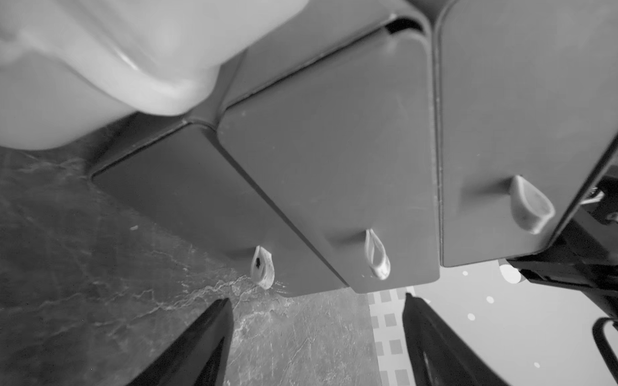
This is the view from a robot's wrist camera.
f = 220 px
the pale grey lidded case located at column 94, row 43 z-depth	5.3 cm.
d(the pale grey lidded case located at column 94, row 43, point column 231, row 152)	4.2 cm.
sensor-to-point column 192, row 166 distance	9.6 cm.
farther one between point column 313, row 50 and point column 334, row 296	Point column 334, row 296.
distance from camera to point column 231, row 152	8.3 cm.
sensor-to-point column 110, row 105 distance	6.6 cm.
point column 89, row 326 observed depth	9.4 cm.
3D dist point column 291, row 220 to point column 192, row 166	5.2 cm.
